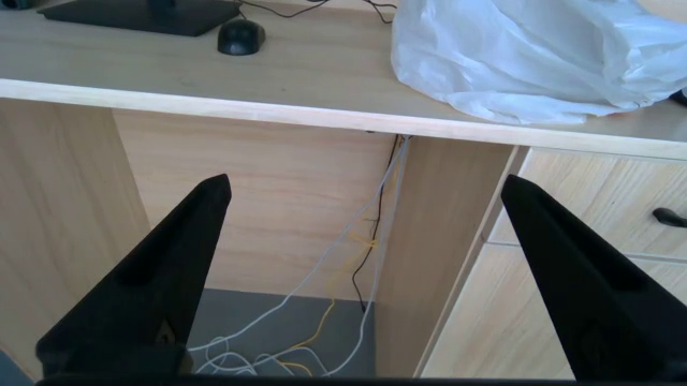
Input: the depth at the surface at (128, 340)? [mm] A rough figure will do.
Output: 67 millimetres
Input: Tell me the distance between the camera and the surface at (481, 58). [mm] A rough figure will do.
Output: 315 millimetres
Input: Measured from the camera, is the surface at (163, 209) farther than the surface at (61, 235)? (yes/no)
Output: yes
Input: Is the surface at (547, 94) more than 200 millimetres from where the picture was taken? (yes/no)
Output: yes
Input: Which is closer: the surface at (429, 279), the surface at (409, 87)?
Output: the surface at (409, 87)
Input: how far is the surface at (61, 235) from the surface at (429, 279) in real life
[mm] A rough figure will do.
Output: 742 millimetres
Input: distance between the surface at (547, 94) and the surface at (481, 58)? [mm] A rough figure will do.
Output: 70 millimetres
